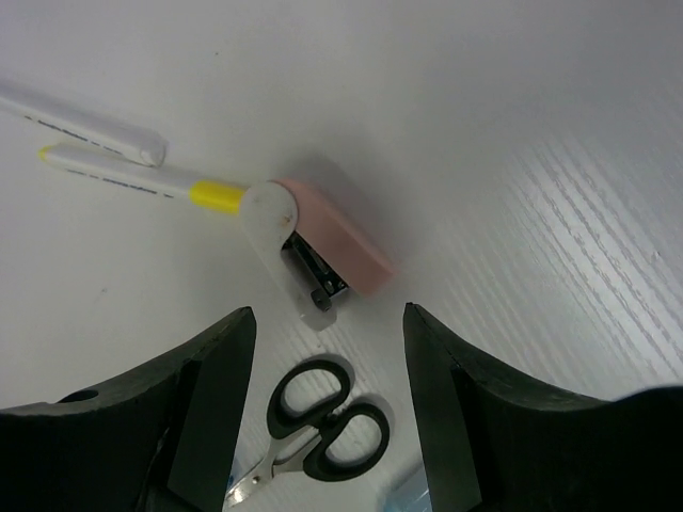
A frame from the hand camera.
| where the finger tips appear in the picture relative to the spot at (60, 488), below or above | Above |
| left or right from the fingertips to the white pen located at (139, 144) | Left |
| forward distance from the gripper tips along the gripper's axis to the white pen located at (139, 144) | 3.8 inches |
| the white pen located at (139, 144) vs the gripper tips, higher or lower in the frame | Higher |
